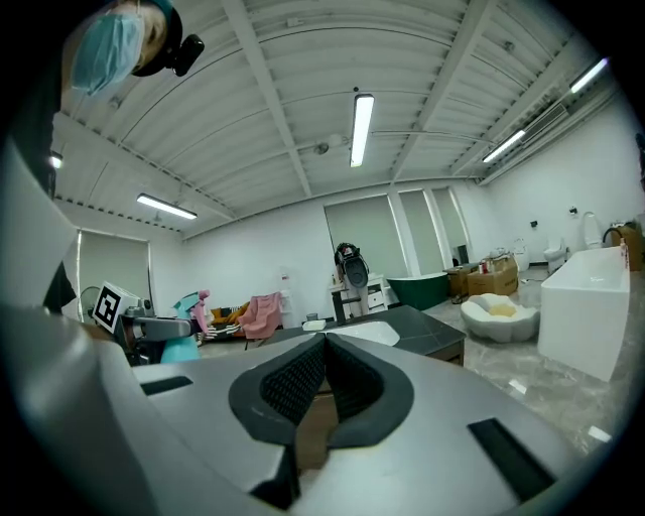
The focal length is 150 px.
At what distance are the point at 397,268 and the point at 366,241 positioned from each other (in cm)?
95.1

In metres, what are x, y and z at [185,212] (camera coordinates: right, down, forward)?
(-2.401, -0.802, 2.048)

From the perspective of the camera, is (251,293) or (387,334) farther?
(251,293)

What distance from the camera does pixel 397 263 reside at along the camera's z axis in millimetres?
3272

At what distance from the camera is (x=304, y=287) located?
3.208 m

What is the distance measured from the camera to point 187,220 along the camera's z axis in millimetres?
3025

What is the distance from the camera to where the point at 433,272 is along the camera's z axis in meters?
3.117

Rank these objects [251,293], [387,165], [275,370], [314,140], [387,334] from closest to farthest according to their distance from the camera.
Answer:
[275,370] → [387,334] → [314,140] → [387,165] → [251,293]

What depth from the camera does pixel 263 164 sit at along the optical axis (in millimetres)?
2164

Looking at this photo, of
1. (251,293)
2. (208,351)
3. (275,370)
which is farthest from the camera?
(251,293)

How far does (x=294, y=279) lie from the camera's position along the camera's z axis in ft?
10.610

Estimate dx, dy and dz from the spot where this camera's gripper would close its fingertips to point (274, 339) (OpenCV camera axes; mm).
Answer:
(-264, 390, 647)

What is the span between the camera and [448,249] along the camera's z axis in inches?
118.90

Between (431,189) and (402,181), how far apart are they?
0.858 m

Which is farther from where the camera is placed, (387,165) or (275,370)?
(387,165)

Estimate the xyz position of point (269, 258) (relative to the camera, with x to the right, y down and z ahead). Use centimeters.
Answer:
(-122.7, 0.7, 330.8)

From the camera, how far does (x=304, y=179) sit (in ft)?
8.463

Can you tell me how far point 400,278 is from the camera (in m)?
3.090

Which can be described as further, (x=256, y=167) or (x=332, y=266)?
(x=332, y=266)

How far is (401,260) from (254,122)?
3652 millimetres

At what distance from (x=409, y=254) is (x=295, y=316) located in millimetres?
2819

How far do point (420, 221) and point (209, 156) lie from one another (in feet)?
14.165

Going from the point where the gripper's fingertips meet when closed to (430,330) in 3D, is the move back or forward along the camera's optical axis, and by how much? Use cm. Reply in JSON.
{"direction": "forward", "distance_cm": 38.4}

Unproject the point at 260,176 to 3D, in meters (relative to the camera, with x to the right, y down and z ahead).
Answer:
(-1.144, -1.464, 2.431)

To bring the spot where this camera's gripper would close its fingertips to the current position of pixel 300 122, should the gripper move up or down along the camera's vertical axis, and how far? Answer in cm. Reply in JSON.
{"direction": "up", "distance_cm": 179.2}

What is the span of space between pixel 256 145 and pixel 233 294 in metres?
3.144

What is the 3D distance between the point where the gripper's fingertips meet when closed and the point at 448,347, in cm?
51.4
